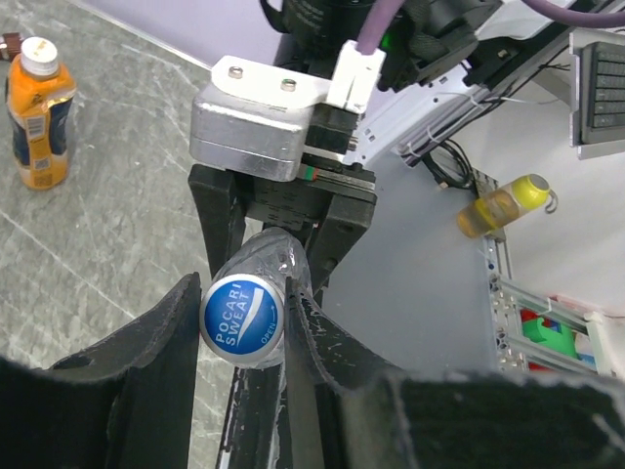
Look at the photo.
Which is the smaller object in reality, the white cap located at x=38, y=51 or the orange bottle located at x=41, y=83?

white cap

what sideways direction should the orange bottle move in to be centred in the image horizontally?

right

